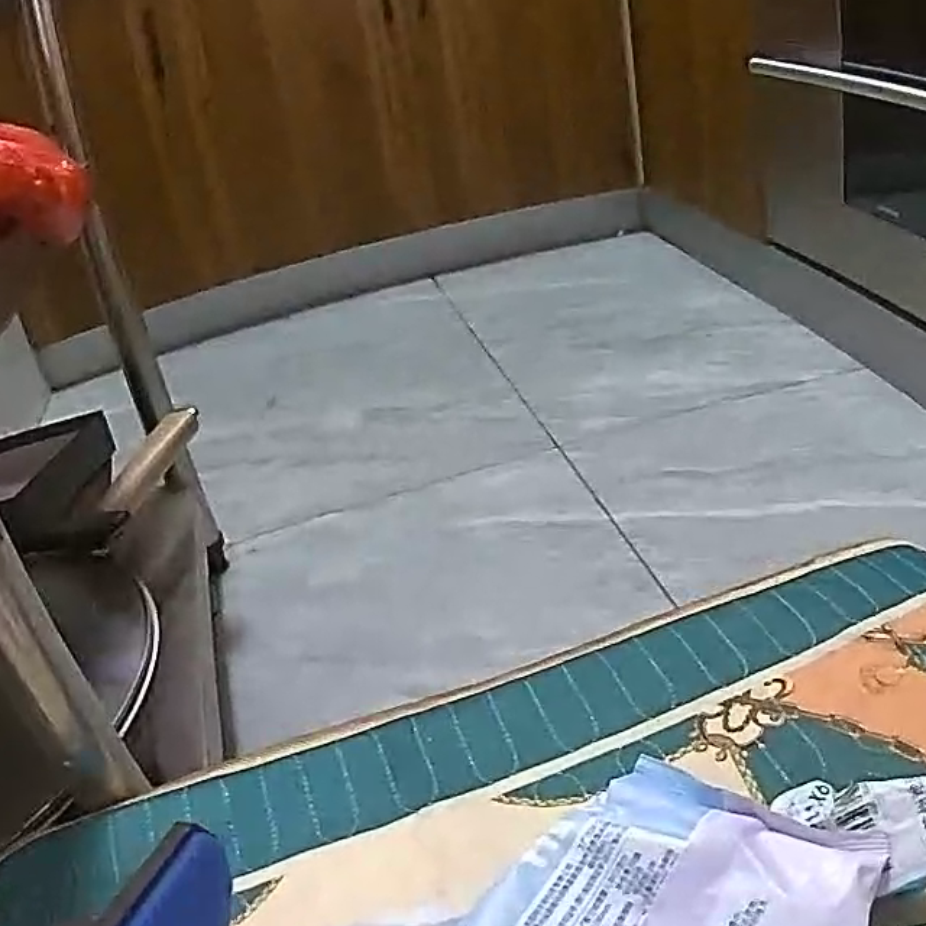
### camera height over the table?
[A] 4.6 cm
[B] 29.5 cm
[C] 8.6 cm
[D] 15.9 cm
B

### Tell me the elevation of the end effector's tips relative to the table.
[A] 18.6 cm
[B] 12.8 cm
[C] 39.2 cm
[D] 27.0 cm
A

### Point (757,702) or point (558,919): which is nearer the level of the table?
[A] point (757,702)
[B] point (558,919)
A

